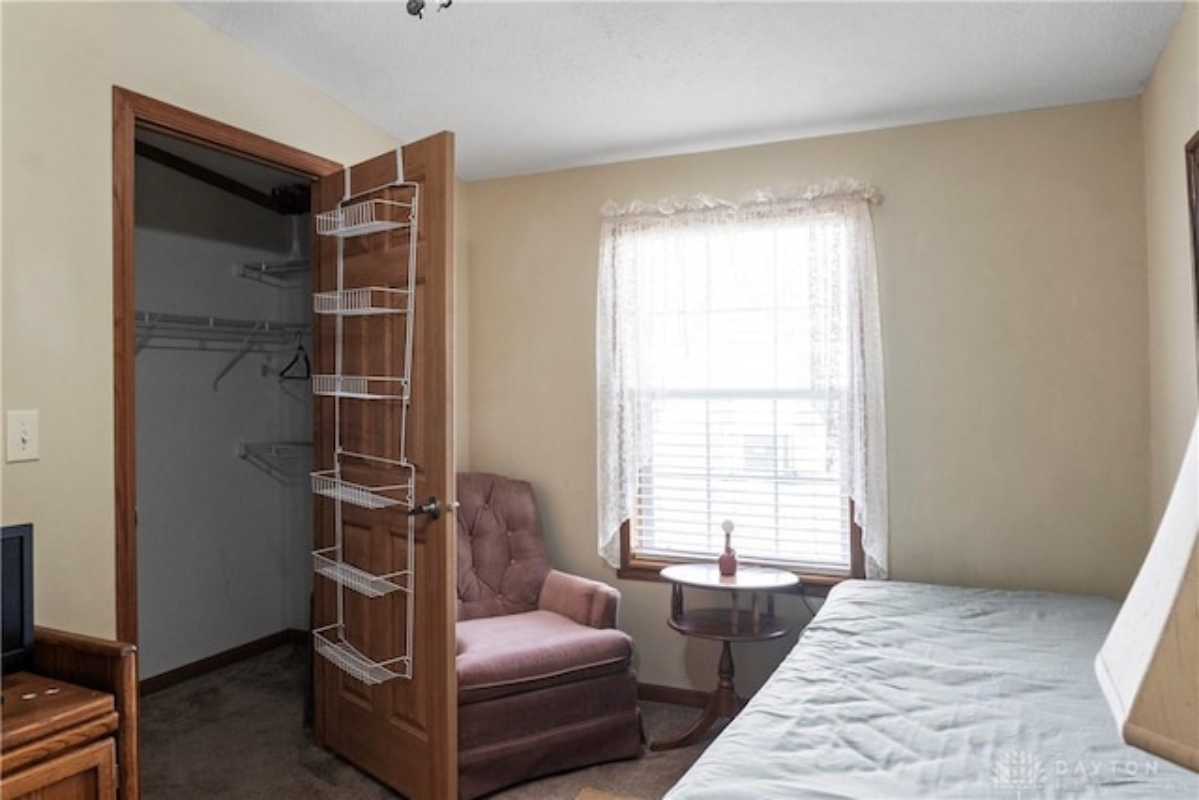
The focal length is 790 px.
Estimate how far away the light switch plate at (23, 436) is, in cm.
192.8
